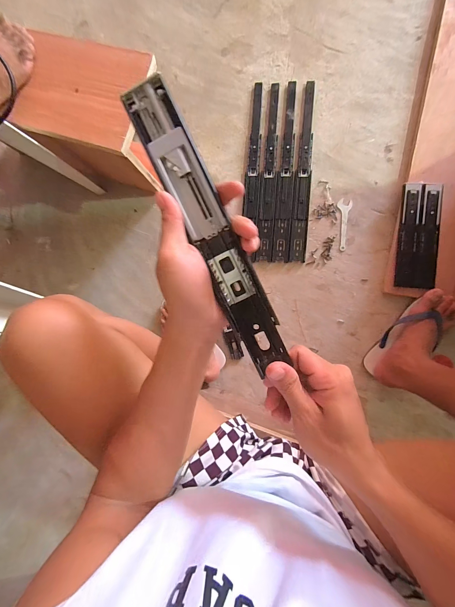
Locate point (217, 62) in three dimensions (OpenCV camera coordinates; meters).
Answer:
(-0.031, -0.710, 0.769)

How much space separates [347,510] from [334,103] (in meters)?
0.906

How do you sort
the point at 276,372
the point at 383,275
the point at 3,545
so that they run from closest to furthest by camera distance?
the point at 276,372, the point at 383,275, the point at 3,545

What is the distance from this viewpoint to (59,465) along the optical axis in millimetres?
820

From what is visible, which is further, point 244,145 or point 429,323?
point 244,145

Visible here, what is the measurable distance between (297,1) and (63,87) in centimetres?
69.9

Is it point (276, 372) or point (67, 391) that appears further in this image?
point (67, 391)

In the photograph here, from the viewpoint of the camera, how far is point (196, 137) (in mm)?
764

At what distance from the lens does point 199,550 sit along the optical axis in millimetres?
236

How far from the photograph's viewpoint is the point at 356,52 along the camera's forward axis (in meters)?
0.709

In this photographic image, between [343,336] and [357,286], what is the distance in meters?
0.135

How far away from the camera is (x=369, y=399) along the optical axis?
673mm

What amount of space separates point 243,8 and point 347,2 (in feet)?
0.945

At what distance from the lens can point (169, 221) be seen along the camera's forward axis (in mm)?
230

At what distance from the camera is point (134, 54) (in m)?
0.515

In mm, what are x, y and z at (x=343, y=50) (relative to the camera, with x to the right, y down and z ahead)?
(319, -697, 718)

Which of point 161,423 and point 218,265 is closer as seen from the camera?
point 218,265

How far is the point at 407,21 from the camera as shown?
27.30 inches

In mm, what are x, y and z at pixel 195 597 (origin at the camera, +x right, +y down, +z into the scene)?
(-23, 209, 185)

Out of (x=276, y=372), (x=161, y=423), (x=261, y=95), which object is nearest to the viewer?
(x=276, y=372)

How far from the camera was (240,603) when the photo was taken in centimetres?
20.0

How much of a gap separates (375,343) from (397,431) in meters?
0.222

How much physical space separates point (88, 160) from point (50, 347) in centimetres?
63.3
